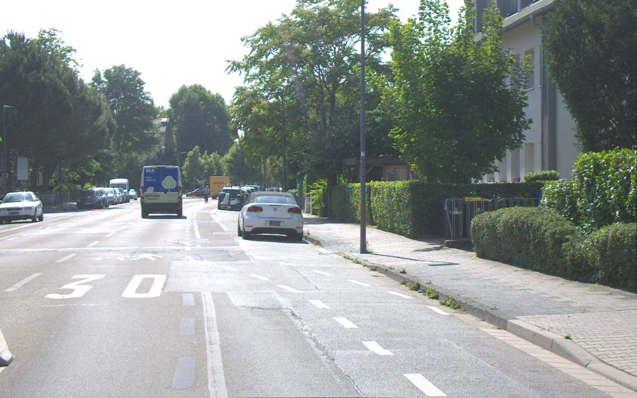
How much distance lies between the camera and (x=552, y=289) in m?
16.6

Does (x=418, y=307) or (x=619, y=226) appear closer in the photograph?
(x=418, y=307)

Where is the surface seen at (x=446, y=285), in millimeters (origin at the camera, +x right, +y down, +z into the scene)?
(2067, 1425, 18078)

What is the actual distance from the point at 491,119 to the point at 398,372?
2121 centimetres

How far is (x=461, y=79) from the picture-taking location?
30588 millimetres

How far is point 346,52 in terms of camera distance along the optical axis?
56861 millimetres

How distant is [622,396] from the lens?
9050mm

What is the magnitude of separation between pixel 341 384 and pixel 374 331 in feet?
10.9

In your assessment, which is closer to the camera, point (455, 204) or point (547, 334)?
point (547, 334)

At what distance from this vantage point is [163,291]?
1720 centimetres

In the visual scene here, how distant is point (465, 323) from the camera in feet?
45.1

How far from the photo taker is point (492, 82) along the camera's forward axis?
30175 mm

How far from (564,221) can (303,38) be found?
34.3m

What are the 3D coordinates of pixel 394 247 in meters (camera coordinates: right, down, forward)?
(2.00, 1.34, 28.94)

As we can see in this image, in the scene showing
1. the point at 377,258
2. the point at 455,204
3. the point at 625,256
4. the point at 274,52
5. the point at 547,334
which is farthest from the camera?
the point at 274,52

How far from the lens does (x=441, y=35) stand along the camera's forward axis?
3037 cm

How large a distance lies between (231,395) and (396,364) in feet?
6.92

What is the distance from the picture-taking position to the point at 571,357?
10718 mm

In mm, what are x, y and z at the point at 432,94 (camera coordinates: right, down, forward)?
(3078, -2642, 30159)

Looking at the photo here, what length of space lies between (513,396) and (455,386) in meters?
0.58

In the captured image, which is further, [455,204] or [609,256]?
[455,204]

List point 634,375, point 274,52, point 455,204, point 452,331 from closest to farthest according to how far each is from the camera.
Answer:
point 634,375 < point 452,331 < point 455,204 < point 274,52

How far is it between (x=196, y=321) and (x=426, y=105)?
57.4 ft
